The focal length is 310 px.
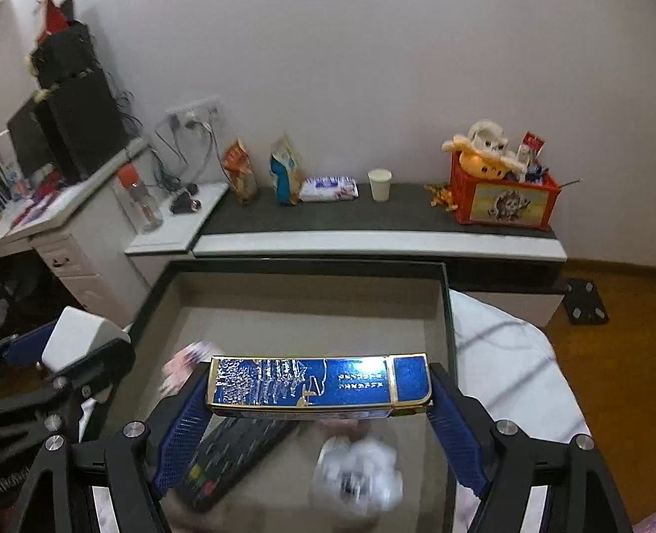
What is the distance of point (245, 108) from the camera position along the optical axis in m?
0.938

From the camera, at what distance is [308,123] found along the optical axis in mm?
964

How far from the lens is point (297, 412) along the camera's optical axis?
0.087 metres

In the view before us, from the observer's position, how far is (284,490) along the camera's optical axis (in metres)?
0.181

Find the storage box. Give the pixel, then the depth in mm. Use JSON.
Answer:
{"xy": [446, 325], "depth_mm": 227}

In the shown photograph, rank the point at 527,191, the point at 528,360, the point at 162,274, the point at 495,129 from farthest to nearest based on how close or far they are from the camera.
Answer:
the point at 527,191, the point at 495,129, the point at 162,274, the point at 528,360

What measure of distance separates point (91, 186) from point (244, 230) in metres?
0.566

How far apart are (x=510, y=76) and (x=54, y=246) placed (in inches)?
62.52

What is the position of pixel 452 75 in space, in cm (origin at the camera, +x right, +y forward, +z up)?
(39.0, 76.7, 60.3)

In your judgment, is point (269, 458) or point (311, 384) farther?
point (269, 458)

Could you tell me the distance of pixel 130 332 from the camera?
240 millimetres

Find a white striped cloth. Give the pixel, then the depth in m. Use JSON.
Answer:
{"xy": [498, 344], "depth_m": 0.246}

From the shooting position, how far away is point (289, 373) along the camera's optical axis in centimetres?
9.6

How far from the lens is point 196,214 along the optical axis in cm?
100.8

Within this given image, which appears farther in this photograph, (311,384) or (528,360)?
(528,360)

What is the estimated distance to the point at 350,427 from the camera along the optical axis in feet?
0.622

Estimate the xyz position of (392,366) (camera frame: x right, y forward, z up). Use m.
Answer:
(0.022, 0.097, -0.033)

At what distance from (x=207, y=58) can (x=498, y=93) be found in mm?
960

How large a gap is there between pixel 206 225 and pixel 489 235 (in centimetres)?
92.7
